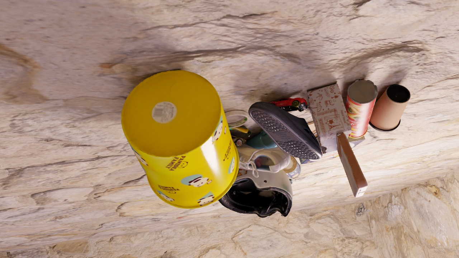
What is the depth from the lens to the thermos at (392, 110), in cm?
91.2
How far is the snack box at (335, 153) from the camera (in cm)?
121.2
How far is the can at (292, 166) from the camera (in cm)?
133.3
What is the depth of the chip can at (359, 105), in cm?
87.9
